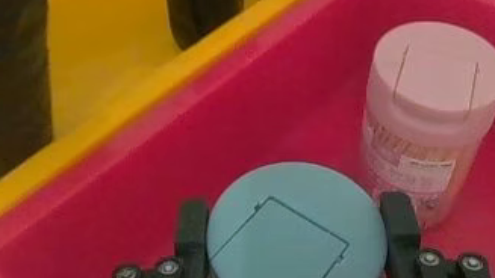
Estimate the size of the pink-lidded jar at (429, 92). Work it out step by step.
Real size ≈ 7.0 cm
Opposite edges: (382, 190), (461, 29)
Apparent size = √((461 − 382)² + (190 − 29)²) = 179 px
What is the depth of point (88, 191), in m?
0.189
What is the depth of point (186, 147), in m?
0.222
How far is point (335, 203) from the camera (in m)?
0.159
